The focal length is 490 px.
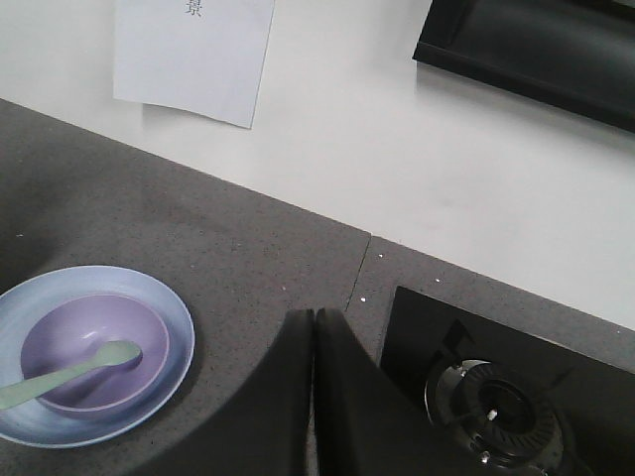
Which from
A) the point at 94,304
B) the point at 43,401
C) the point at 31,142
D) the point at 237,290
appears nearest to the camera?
the point at 43,401

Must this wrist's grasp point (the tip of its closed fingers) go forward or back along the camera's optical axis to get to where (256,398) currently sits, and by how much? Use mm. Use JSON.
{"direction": "back", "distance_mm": 42}

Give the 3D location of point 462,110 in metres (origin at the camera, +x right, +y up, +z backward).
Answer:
(0.192, 0.146, -0.660)

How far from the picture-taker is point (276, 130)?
0.762 meters

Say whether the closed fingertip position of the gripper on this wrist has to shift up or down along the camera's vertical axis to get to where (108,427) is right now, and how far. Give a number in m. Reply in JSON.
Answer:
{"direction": "down", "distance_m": 0.159}

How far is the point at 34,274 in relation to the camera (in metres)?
0.591

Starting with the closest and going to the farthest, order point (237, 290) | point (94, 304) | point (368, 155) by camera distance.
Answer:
point (94, 304)
point (237, 290)
point (368, 155)

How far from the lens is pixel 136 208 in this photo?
0.730m

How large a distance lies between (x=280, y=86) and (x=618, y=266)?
0.549 m

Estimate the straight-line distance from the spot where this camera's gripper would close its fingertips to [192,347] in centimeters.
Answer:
44.7

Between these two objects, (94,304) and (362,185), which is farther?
(362,185)

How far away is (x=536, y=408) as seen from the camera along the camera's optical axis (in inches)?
21.15

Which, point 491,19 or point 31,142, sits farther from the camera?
point 31,142

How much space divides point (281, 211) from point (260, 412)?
73.6cm

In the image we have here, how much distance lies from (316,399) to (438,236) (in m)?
0.698

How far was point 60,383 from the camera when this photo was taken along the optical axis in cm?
44.7

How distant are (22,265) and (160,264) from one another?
15.7 cm

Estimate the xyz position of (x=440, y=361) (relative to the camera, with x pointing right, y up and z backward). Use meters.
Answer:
(0.148, -0.172, -0.604)

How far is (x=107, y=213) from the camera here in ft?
2.322

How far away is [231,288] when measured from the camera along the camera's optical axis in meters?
0.650

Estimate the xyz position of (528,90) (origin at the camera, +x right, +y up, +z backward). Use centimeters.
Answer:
(24.3, 15.0, -57.6)

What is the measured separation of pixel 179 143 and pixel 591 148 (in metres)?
0.611

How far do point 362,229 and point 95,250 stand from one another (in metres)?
0.400

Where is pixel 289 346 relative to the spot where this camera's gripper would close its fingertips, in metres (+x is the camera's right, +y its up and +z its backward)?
(-0.006, 0.006, 0.025)

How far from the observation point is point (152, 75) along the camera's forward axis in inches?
28.39

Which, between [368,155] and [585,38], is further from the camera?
[368,155]

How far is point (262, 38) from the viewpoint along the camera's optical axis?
2.252 feet
